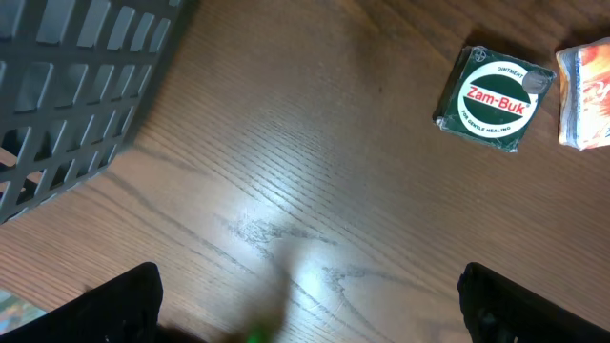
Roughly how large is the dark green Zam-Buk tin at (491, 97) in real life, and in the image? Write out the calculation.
True span ≈ 6.6 cm
Edges: (448, 83), (535, 113)
Apparent span = √((535 - 448)² + (113 - 83)²) = 92 px
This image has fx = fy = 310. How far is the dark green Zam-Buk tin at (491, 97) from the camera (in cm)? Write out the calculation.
Distance from the camera = focal length × true span / apparent span = 310 × 6.6 / 92 = 22.2 cm
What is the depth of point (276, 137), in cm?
28.5
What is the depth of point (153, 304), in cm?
9.4
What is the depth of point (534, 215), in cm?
27.1
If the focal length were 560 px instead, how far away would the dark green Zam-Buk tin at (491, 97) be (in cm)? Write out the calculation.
Distance from the camera = focal length × true span / apparent span = 560 × 6.6 / 92 = 40.2 cm
